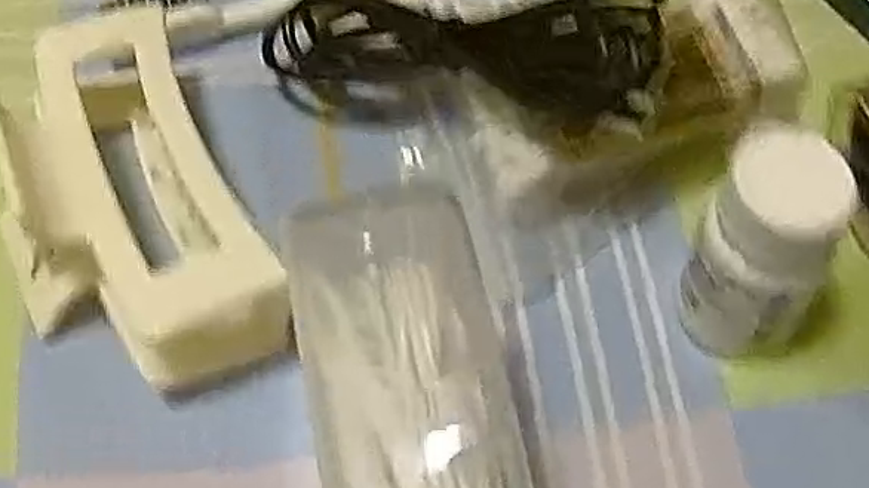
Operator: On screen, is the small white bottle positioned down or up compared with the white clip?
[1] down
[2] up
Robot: [2]
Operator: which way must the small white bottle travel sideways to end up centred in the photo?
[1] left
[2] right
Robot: [1]
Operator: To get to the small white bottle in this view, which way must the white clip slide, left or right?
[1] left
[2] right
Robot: [2]
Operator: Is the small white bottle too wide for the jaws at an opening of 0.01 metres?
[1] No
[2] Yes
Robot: [2]
